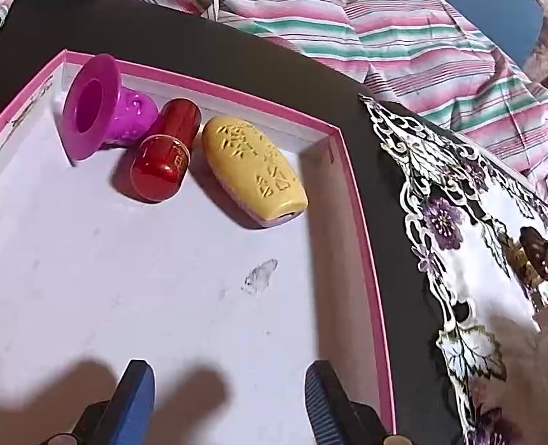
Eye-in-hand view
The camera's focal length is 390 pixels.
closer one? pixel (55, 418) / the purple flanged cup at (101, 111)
Pixel (55, 418)
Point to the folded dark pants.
No folded dark pants visible
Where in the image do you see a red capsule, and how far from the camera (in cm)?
(165, 156), 18cm
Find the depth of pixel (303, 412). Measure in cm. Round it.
15cm
